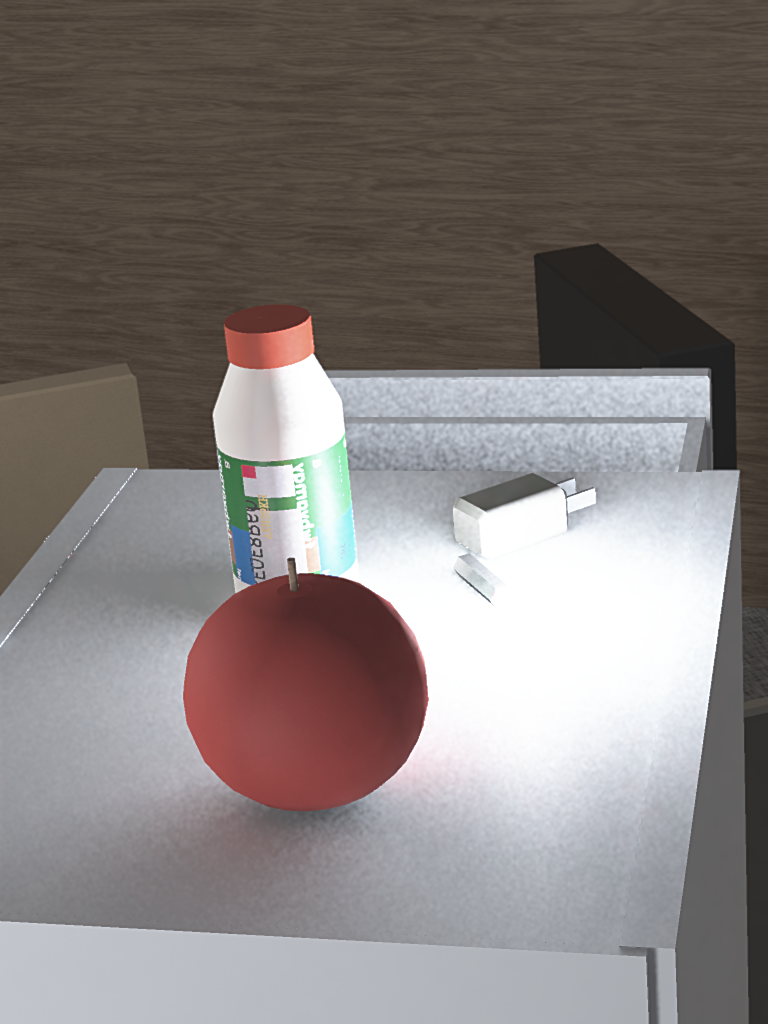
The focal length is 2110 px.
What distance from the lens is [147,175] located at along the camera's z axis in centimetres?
411.8

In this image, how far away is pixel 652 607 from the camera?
2.444 ft

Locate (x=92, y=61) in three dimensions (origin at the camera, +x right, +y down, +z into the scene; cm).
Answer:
(-56.1, -86.7, 405.9)

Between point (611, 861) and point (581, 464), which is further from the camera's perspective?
point (581, 464)

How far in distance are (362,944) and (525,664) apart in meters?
0.160

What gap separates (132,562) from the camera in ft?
2.677

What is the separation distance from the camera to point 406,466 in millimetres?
1033

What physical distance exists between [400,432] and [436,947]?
47.8 cm

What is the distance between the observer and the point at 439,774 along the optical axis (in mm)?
655

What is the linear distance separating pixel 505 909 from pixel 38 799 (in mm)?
162

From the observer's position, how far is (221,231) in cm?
410.6

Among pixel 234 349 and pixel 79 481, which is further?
pixel 79 481

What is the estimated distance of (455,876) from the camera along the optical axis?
60.4 cm

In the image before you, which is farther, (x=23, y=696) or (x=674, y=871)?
(x=23, y=696)

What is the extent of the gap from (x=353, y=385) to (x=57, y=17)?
3206 millimetres

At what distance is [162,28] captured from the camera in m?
3.972

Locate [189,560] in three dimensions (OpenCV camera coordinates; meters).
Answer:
(-0.075, 0.019, 0.813)

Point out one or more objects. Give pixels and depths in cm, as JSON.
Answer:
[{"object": "plug", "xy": [516, 514], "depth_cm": 78.7}, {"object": "bottle", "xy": [282, 451], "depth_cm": 72.7}]
